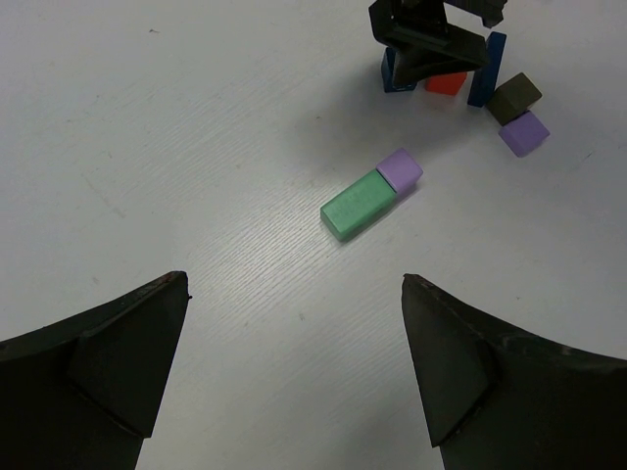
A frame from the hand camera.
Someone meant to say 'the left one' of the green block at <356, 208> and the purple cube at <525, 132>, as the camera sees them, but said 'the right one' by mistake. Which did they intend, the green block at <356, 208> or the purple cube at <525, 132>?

the green block

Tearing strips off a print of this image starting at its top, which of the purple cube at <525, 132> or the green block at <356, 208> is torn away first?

the purple cube

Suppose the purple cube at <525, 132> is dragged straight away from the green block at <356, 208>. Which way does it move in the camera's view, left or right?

right

